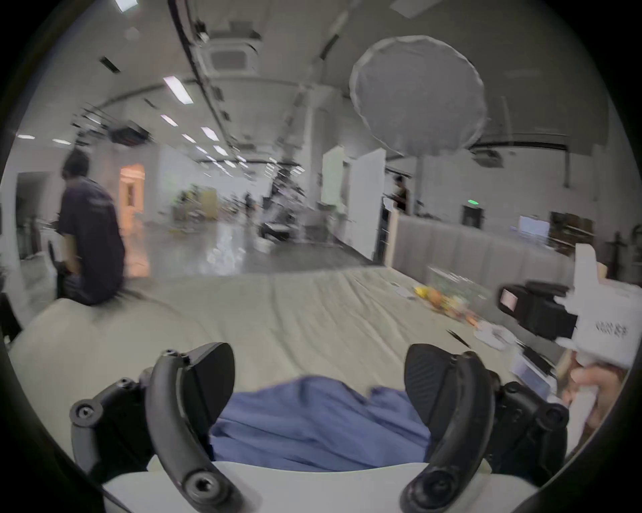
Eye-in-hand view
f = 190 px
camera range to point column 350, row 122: 5.66 meters
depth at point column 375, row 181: 2.71 meters
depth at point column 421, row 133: 0.94 meters
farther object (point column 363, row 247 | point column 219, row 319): point column 363, row 247
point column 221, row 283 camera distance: 0.77 meters
